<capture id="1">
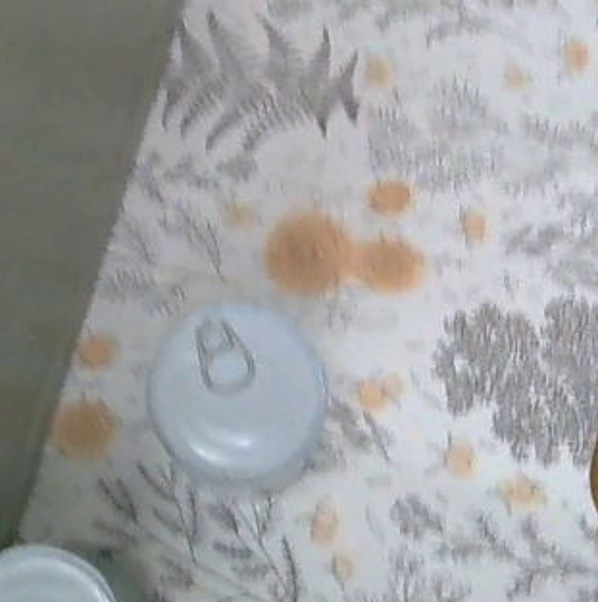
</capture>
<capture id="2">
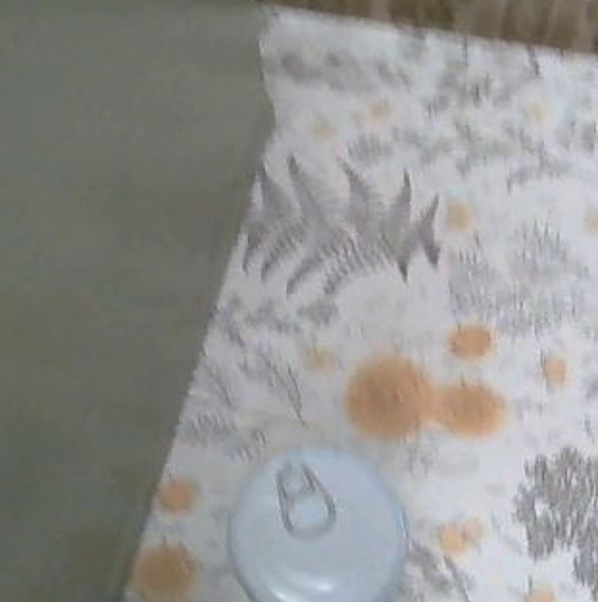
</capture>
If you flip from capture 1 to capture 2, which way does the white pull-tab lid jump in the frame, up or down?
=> down
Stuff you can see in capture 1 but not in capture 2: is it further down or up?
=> down
